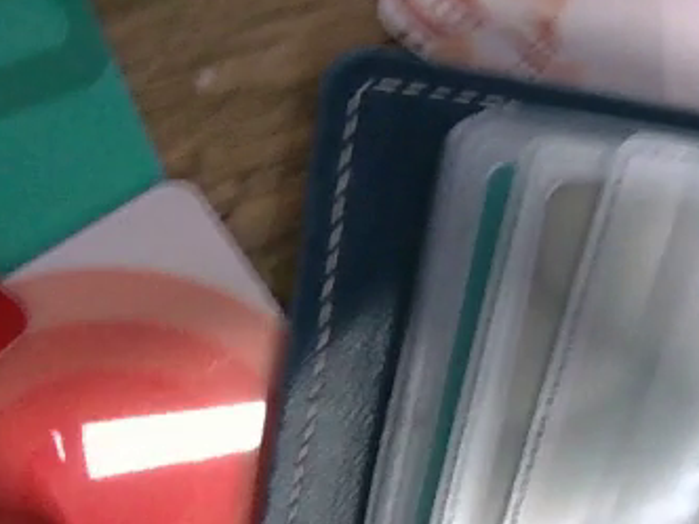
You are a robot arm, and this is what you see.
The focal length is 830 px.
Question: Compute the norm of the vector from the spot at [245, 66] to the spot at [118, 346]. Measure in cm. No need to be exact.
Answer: 3 centimetres

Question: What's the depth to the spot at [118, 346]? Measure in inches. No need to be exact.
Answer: 4 inches

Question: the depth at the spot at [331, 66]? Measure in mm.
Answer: 89 millimetres

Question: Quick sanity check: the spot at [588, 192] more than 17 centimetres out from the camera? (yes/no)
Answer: no

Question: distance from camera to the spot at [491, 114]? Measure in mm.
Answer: 89 millimetres

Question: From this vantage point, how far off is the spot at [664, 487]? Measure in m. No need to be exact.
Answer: 0.10 metres

